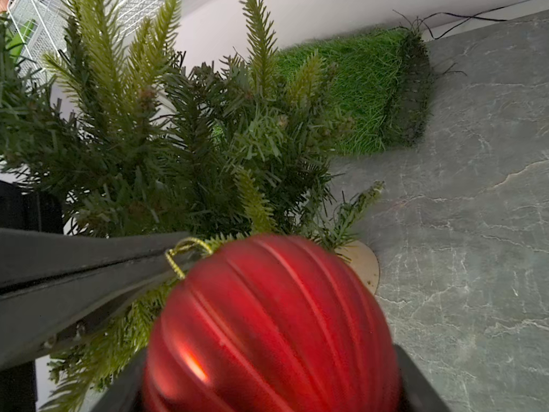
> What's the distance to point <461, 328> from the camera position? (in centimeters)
33.9 centimeters
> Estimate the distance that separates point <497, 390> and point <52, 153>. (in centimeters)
35.7 centimeters
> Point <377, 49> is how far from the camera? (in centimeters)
43.2 centimeters
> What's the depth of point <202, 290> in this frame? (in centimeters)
7.7 centimeters
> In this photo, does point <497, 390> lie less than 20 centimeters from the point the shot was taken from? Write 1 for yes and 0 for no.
0
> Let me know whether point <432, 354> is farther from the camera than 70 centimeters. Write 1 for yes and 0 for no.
0
